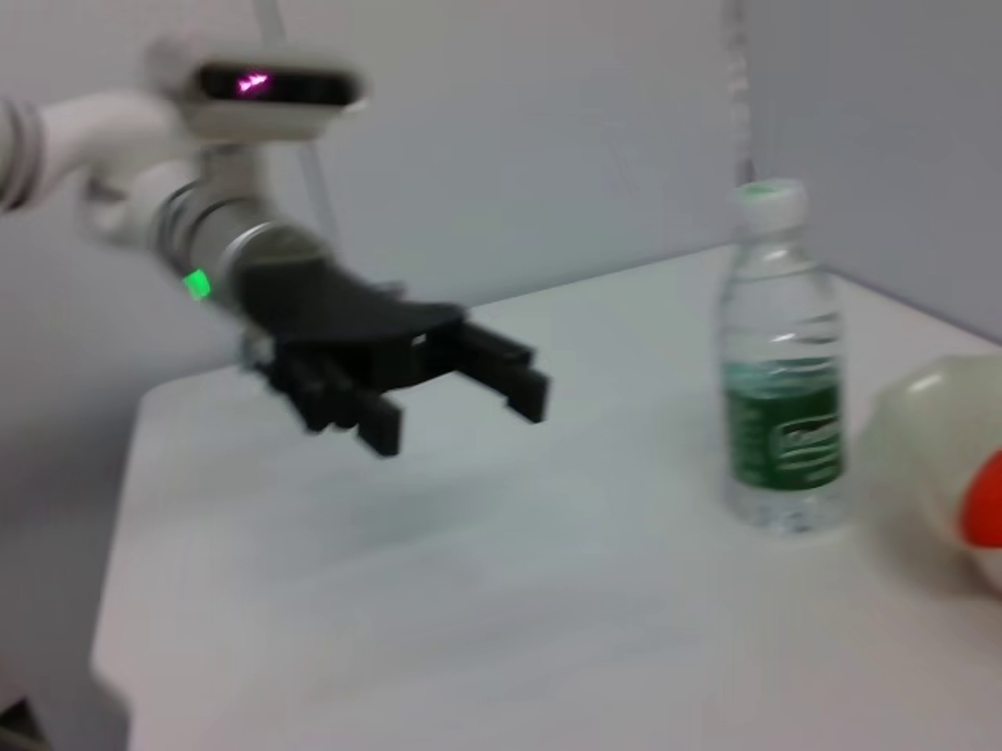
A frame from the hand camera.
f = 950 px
**Question:** Any idea how wide the white cap is?
**Answer:** Best guess: 3.0 cm.

**Question:** Along its longest axis, how long is the bottle?
**Answer:** I'd guess 17.9 cm.

**Question:** Distance of the bottle from the lens?
**Answer:** Roughly 44.9 cm from the viewpoint.

**Question:** Could you tell me the width of the bottle?
**Answer:** About 5.6 cm.

**Question:** From this photo, how wide is the green label?
**Answer:** 5.2 cm

**Question:** I want to know how far the bottle at pixel (x=780, y=321) is from the green label at pixel (x=785, y=438).
**Answer:** It comes to 5.9 cm.

